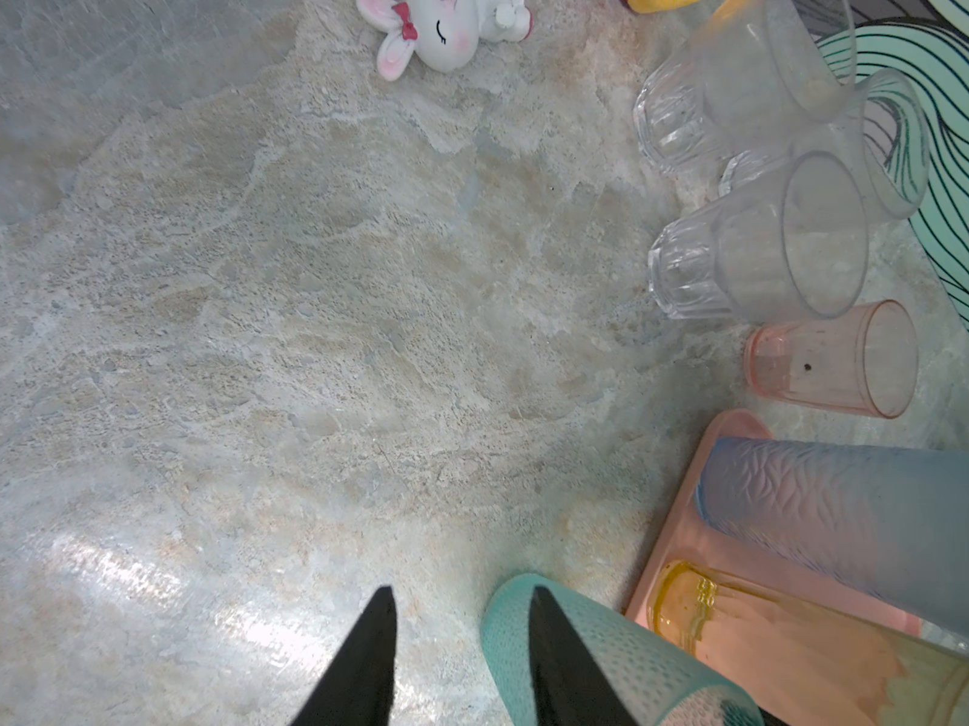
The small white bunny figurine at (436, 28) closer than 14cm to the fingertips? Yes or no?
No
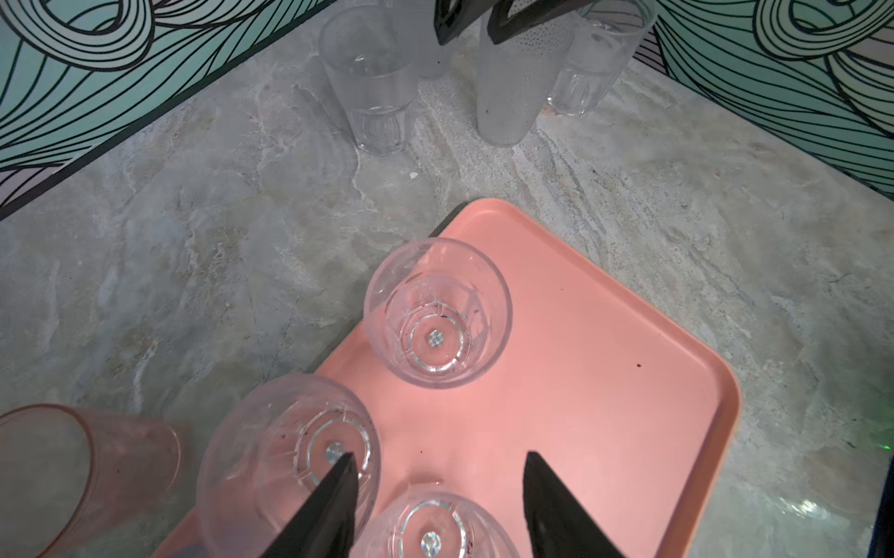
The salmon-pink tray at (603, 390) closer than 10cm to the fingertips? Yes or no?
No
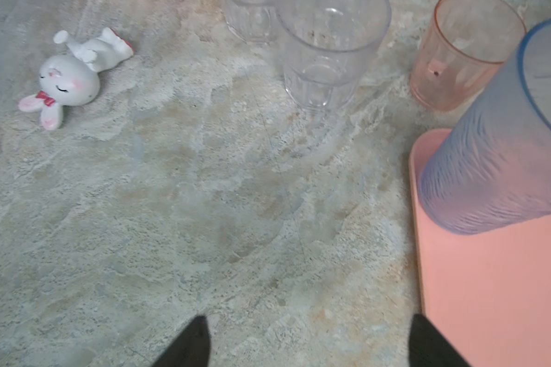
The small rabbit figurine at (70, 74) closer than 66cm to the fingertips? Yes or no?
Yes
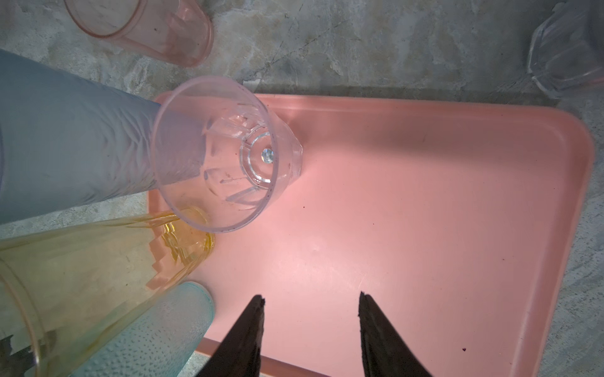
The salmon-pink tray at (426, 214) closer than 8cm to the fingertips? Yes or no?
No
